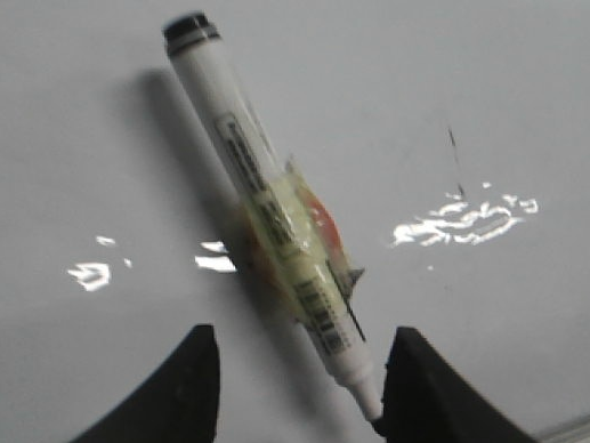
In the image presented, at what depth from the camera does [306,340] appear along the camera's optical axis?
0.607 feet

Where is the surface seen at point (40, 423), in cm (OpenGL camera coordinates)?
(-6.8, -5.3, -15.4)

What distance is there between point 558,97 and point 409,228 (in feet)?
0.312

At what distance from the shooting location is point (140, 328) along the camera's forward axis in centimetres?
16.4

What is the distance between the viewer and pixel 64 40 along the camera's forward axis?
15.8 cm

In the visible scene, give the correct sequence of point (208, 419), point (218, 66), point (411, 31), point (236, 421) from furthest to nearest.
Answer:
point (411, 31), point (236, 421), point (218, 66), point (208, 419)

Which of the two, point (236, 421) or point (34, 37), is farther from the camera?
point (236, 421)

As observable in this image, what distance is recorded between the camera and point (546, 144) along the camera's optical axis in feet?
0.764

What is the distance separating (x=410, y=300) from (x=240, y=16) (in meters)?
0.114

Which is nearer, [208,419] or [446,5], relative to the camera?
[208,419]

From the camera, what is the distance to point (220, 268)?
0.173 m

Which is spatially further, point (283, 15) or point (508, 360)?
point (508, 360)

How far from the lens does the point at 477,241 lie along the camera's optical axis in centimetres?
21.7

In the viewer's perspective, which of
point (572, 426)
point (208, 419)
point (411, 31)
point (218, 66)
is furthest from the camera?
point (572, 426)

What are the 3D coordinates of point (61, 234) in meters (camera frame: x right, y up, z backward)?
(-0.064, -0.004, -0.156)

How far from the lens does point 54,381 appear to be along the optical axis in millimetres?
156

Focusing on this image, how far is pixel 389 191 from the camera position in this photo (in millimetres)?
200

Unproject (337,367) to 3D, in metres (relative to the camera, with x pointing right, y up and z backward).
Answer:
(0.012, -0.042, -0.163)

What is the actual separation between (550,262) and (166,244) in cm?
15.8

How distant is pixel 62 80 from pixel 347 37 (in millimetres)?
94

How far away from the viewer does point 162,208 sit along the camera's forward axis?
0.167m

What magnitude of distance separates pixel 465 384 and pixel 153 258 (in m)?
0.102

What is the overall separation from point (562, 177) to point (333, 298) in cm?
13.3
